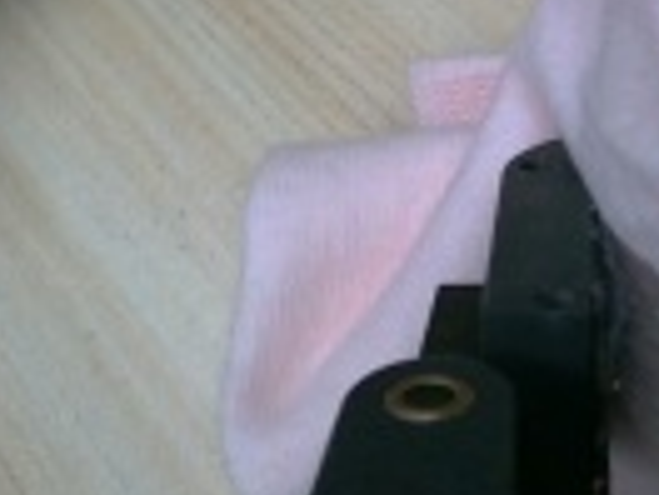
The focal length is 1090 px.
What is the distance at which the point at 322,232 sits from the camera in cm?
13.4

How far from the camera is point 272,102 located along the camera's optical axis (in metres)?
0.163

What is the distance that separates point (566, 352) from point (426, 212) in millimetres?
55

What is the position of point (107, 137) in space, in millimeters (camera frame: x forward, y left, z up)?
(176, 32, 17)

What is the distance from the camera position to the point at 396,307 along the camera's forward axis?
0.117 m

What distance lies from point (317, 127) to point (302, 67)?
0.033ft

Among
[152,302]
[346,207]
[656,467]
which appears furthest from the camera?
[152,302]

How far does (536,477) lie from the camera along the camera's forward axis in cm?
7.6

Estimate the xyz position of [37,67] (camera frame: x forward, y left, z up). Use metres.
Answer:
(0.186, 0.045, 0.029)

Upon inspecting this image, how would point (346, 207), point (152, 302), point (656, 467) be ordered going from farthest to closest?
point (152, 302) > point (346, 207) > point (656, 467)

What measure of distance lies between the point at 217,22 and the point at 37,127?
3.4 centimetres

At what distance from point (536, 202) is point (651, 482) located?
2.6cm

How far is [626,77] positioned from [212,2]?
0.340ft

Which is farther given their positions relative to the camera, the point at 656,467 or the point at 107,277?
the point at 107,277

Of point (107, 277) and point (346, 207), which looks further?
point (107, 277)

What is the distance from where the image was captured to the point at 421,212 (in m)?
0.128

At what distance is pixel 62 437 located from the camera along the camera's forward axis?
0.167m

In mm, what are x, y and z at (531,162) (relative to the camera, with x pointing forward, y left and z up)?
(94, -18, 7)

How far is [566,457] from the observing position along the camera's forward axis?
2.97 inches

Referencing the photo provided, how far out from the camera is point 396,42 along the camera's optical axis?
0.510ft

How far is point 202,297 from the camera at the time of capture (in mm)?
161
